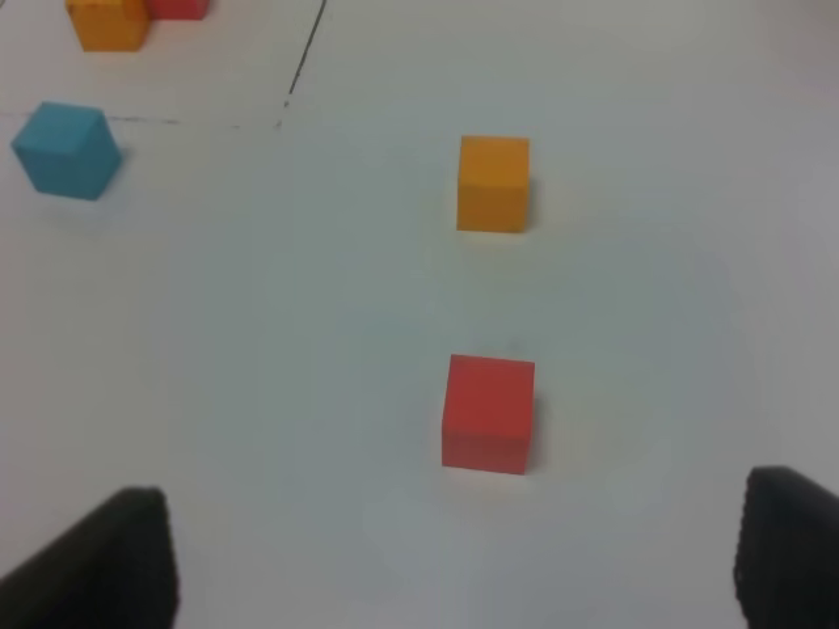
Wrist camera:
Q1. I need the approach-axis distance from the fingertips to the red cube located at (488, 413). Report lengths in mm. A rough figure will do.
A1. 193 mm

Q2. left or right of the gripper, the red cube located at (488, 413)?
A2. right

